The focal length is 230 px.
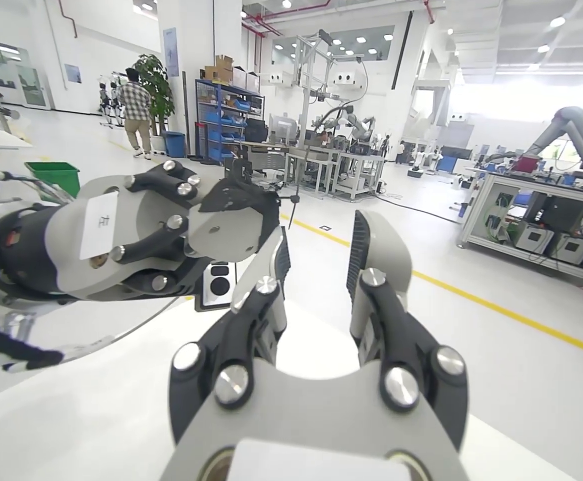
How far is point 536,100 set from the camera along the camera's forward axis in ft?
14.915

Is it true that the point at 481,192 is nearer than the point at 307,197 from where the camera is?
Yes

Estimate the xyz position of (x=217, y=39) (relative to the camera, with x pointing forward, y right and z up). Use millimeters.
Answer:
(4605, -1496, 4198)

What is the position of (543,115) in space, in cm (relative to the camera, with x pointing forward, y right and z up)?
(454.3, 618.2, 306.9)

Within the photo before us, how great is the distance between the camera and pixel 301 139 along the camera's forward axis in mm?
4192

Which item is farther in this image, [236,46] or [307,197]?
[236,46]

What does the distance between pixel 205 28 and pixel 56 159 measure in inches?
140.62

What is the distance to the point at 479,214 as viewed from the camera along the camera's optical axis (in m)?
2.394

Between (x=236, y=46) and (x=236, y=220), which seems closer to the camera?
(x=236, y=220)

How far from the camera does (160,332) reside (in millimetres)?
466

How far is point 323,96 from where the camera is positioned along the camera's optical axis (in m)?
3.988

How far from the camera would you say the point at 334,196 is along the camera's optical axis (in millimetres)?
3984

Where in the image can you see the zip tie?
[294,207]

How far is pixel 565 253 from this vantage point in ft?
6.418

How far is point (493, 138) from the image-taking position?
4.961 metres

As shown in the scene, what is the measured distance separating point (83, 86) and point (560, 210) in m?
9.174

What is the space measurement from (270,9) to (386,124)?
14.524ft

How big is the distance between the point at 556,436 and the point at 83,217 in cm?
175.1
